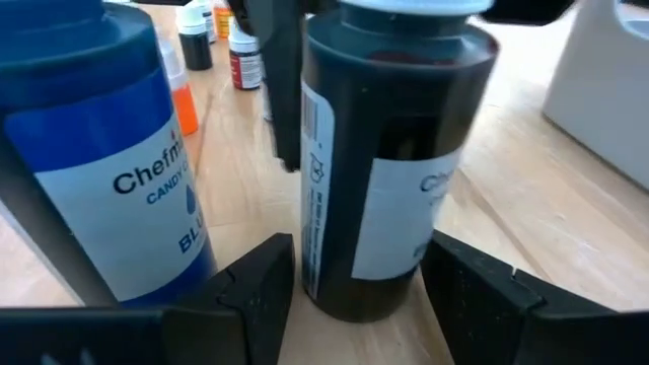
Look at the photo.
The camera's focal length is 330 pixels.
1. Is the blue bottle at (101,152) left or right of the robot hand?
left
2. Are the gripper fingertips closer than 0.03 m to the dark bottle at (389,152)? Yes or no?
no
